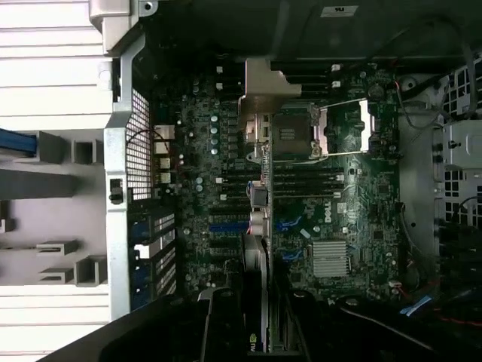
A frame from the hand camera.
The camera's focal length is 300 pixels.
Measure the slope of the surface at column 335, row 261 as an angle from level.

2°

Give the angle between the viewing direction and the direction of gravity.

2°

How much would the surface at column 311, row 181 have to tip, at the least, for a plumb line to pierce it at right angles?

1°

